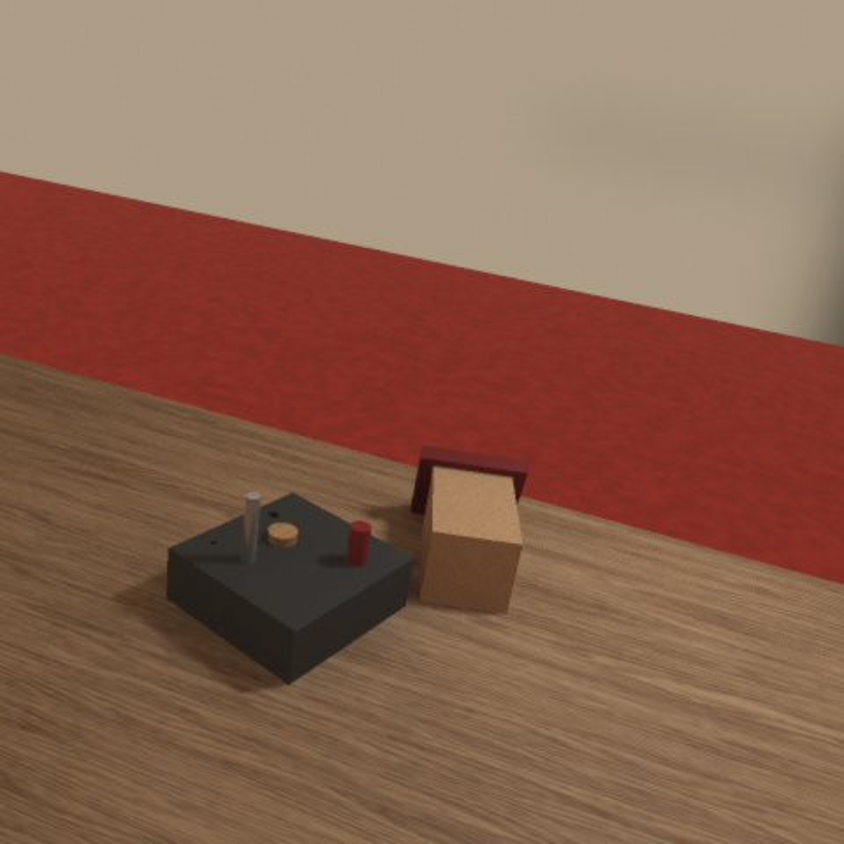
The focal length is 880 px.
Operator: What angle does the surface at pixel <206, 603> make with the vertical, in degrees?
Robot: 0°
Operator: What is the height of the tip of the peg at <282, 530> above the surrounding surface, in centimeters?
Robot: 0.7 centimetres
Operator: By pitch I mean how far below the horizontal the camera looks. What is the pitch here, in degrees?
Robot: 24°
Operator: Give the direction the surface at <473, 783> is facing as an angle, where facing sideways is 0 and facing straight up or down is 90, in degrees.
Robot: 90°
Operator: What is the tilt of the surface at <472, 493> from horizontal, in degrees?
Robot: 0°
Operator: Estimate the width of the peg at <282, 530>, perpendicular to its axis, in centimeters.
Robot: 2.1 centimetres
